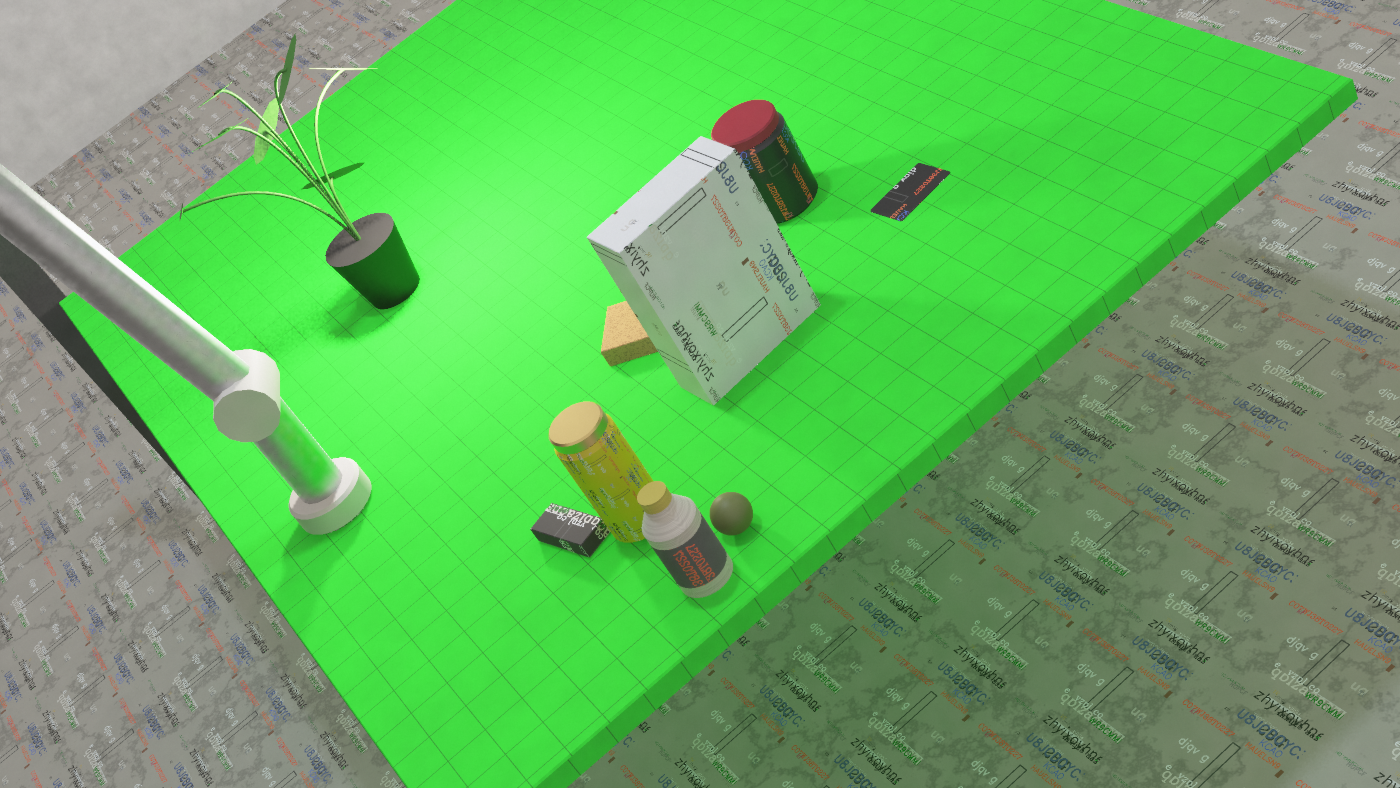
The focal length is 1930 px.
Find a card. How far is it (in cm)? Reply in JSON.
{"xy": [910, 191], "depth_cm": 216.6}
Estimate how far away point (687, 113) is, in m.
2.50
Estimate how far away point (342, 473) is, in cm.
220.4
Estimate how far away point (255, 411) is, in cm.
208.2
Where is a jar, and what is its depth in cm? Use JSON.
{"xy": [602, 466], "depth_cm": 187.6}
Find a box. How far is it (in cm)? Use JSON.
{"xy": [570, 529], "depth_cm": 197.7}
